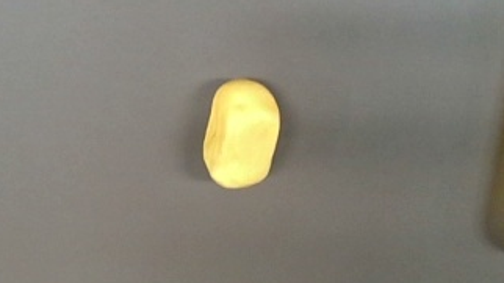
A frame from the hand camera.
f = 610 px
1. What width must the gripper clear to close on the yellow potato seen at (244, 124) (mm)?
58mm.
